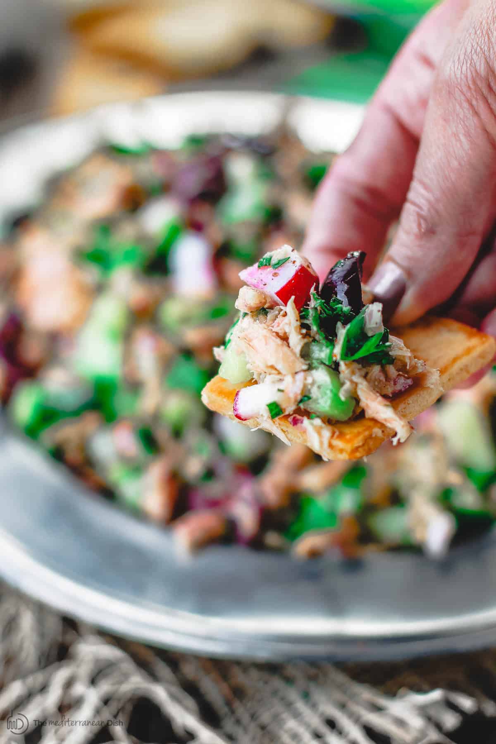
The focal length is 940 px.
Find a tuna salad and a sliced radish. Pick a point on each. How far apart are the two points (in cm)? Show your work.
Tuna salad: at (314, 347), depth ≈ 19.3 cm
Sliced radish: at (282, 277), depth ≈ 19.8 cm
Offset across the image ≈ 1.6 cm
Depth offset = 19.8 - 19.3 = 0.5 cm
Distance = sqrt(offset across the image^2 + depth offset^2) = sqrt(1.6^2 + 0.5^2) = 1.7 cm
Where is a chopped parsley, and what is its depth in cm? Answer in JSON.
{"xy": [365, 344], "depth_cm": 19.0}
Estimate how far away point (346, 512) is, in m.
0.293
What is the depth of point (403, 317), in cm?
22.8
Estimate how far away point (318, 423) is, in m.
0.191
